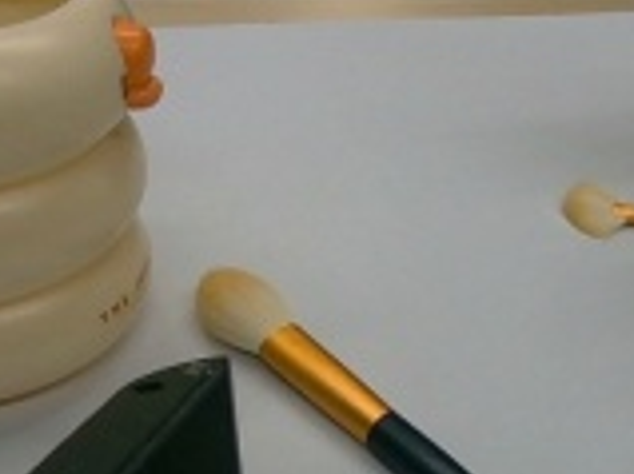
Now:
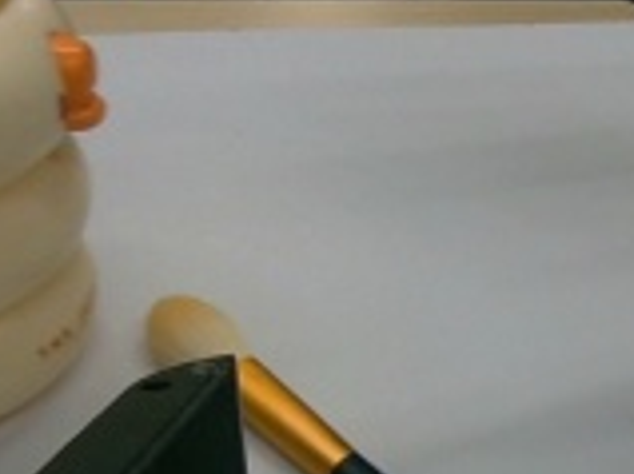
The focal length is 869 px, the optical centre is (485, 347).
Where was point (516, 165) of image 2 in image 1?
[544, 148]
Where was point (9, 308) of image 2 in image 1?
[75, 275]
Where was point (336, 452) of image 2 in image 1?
[375, 411]
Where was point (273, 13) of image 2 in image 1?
[307, 7]
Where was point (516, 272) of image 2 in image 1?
[544, 250]
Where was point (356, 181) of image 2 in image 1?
[390, 164]
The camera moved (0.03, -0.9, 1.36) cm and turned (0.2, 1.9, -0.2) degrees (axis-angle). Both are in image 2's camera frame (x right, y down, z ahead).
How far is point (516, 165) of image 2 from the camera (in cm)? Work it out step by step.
Same point in image 1: (544, 148)
Lens distortion: small
Corrected for the turn = (544, 148) rotated by (-0.2, -1.9, 0.2) degrees = (516, 152)
Parallax in y = 152 − 165 = -13 px
Pixels from centre = 152 − 347 = -195 px
Depth = (focal length × move down − pixels from centre × move ahead) / parallax = (869 × (-0.9) − (-195) × 1.36) / (-13) = (-782.1 − (-265.2)) / (-13) = -516.9 / (-13) = 39.8 cm
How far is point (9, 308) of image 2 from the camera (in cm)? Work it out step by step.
Same point in image 1: (75, 275)
Lens distortion: small
Corrected for the turn = (75, 275) rotated by (-0.2, -1.9, 0.2) degrees = (40, 275)
Parallax in y = 275 − 308 = -33 px
Pixels from centre = 275 − 347 = -72 px
Depth = (focal length × move down − pixels from centre × move ahead) / parallax = (869 × (-0.9) − (-72) × 1.36) / (-33) = (-782.1 − (-97.92)) / (-33) = -684.18 / (-33) = 20.7 cm
